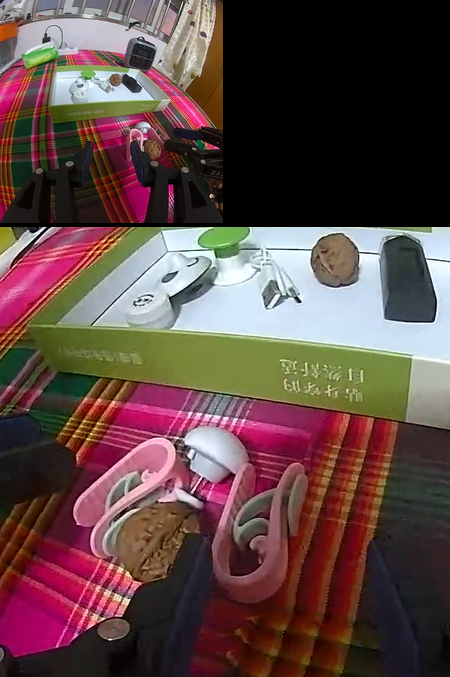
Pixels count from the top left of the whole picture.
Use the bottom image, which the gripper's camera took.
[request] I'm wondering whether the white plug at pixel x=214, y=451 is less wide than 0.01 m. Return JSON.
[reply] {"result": false}
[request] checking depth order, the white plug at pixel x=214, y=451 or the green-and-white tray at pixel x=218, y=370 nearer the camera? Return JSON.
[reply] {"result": "white plug"}
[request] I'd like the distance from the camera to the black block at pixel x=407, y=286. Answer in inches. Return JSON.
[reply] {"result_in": 8.0}
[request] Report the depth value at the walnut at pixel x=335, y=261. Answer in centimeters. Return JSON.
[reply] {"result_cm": 22.6}
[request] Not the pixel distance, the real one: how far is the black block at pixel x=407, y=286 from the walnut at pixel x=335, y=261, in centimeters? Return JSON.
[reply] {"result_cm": 4.7}
